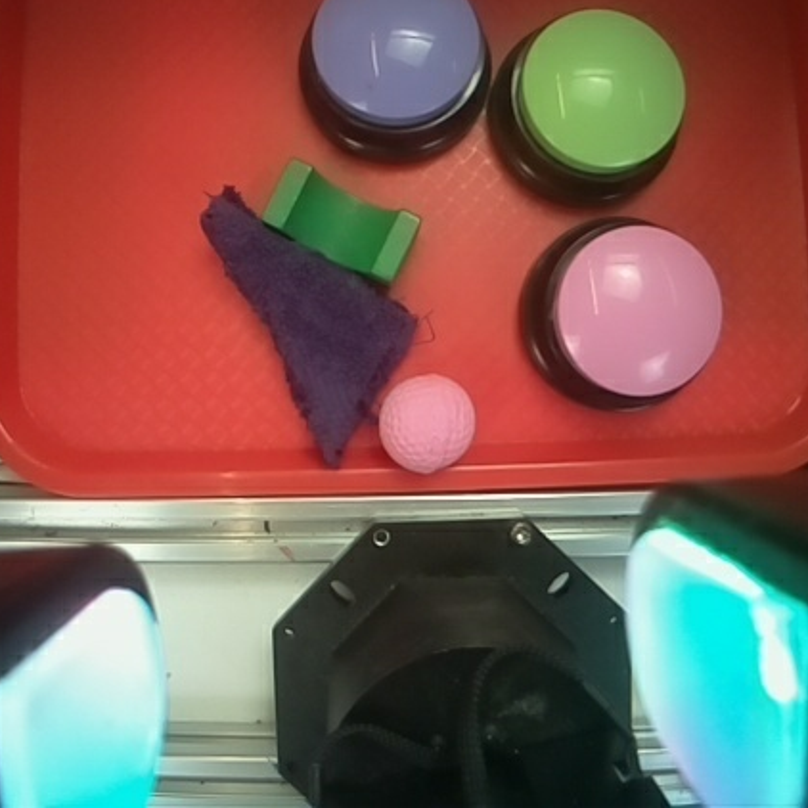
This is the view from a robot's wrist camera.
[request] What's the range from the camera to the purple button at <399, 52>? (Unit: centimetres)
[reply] It's about 25.8 cm away.
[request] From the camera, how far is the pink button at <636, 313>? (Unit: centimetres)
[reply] Close to 25.9 cm.
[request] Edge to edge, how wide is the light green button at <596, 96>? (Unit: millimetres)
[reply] The light green button at <596, 96>: about 73 mm.
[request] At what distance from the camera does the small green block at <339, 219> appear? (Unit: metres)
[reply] I'd estimate 0.277 m.
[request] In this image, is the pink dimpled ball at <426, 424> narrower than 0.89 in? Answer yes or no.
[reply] no
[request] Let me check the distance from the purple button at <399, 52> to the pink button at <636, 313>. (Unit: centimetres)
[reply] approx 14.6 cm
